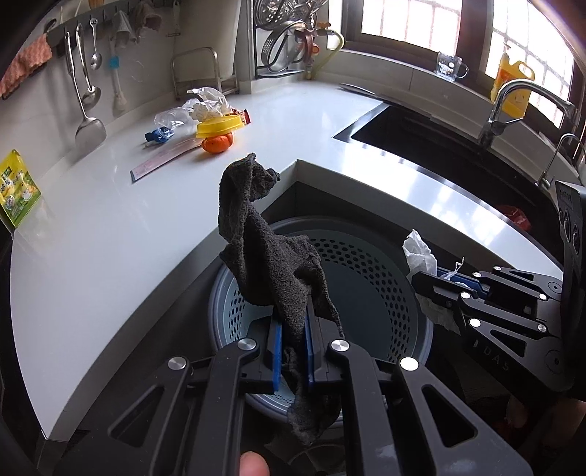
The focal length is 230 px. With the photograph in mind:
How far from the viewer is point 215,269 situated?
0.251 metres

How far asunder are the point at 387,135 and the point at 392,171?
41.8cm

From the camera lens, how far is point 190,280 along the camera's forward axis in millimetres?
209

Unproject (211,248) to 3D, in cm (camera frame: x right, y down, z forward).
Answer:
(-8.3, 0.3, 21.9)

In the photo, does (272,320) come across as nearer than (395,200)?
Yes

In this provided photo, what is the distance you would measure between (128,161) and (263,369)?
428mm

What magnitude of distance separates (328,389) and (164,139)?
1.466ft

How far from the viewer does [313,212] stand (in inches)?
13.72

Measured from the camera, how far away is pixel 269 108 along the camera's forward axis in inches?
17.08

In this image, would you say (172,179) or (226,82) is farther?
(226,82)

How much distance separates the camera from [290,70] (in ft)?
1.911

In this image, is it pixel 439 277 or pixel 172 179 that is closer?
pixel 439 277

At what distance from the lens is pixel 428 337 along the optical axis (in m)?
0.211

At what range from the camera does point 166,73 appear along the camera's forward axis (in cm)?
47.2

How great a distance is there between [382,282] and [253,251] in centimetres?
28.1

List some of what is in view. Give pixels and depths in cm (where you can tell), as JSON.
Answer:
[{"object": "white L-shaped stone countertop", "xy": [92, 234]}, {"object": "black sunken sink", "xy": [421, 147], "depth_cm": 55.8}, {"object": "chrome tap", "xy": [489, 129]}]

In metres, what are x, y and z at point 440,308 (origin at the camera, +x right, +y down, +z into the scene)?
(0.109, 0.047, 0.135)

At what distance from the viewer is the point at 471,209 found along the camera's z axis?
242mm
